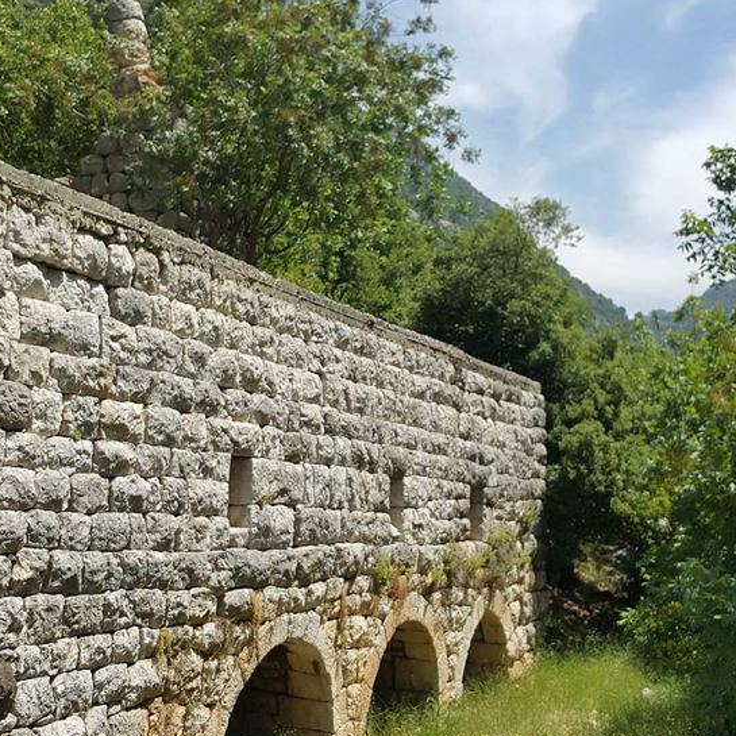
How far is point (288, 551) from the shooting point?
8.16 meters

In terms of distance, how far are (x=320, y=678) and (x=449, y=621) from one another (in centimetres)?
245

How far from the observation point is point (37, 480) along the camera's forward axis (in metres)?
5.83

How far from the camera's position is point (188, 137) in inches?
558

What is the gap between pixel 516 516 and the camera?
41.8 feet

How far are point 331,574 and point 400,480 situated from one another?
5.21 ft

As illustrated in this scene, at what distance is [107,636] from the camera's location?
6.36 metres

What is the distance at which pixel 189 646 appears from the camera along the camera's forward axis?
709 centimetres

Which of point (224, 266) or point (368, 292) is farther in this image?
point (368, 292)

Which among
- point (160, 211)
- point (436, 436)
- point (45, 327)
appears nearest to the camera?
point (45, 327)

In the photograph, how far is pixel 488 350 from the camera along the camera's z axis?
56.7ft

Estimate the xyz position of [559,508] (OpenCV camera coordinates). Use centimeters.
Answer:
(287, 210, 1566)

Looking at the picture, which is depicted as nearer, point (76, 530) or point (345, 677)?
point (76, 530)

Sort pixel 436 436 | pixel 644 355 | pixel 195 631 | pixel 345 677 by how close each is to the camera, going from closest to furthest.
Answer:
1. pixel 195 631
2. pixel 345 677
3. pixel 436 436
4. pixel 644 355

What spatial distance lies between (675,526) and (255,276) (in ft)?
21.4

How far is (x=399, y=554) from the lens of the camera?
9.87m

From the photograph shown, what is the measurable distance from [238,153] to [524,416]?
5.54 meters

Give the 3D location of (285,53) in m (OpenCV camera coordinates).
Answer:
(-1.20, -4.57, 15.07)

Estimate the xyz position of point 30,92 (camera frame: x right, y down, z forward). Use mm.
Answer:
(-5202, -4244, 15991)

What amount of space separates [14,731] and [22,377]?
75.5 inches

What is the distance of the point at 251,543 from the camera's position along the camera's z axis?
7734 millimetres

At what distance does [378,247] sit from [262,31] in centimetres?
657

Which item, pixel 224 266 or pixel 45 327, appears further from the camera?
pixel 224 266
